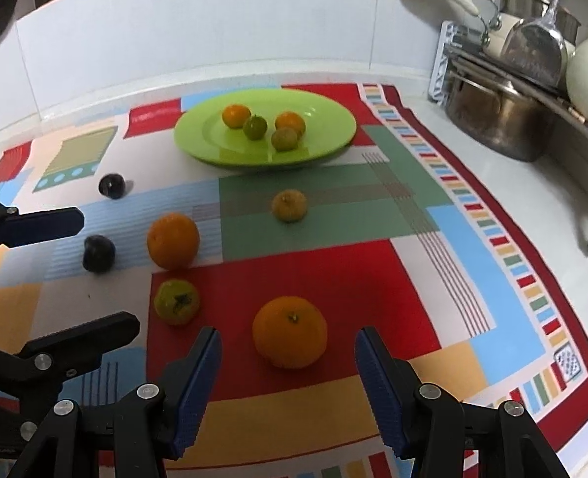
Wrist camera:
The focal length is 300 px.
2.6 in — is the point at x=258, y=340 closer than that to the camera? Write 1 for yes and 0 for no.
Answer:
0
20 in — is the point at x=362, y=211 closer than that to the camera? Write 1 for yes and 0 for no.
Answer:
1
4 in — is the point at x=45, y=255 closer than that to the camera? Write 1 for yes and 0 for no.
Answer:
0
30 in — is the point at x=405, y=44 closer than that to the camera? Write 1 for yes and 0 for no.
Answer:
1
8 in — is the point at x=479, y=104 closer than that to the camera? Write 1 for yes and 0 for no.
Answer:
0
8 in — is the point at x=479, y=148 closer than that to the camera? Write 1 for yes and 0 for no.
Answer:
0
